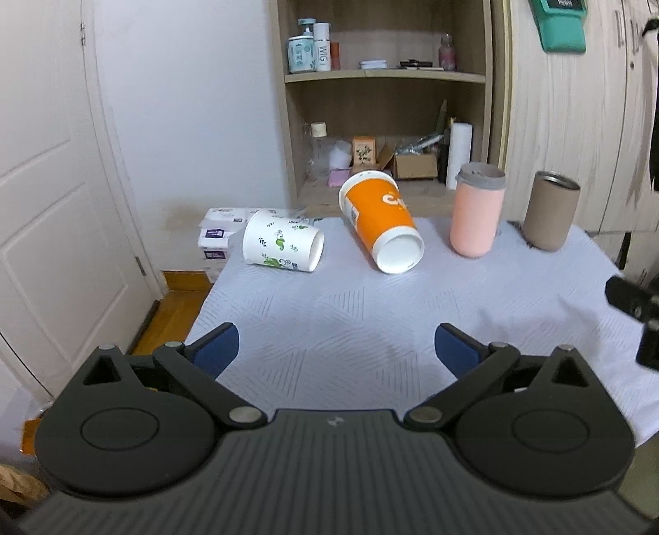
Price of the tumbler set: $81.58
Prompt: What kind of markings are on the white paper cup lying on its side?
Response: Small green printed designs

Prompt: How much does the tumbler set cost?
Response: The tumbler set costs $81.58.

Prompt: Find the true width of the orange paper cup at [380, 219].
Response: 7.1 cm.

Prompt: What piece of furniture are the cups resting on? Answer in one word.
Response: Table

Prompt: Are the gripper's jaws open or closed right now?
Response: The gripper is open.

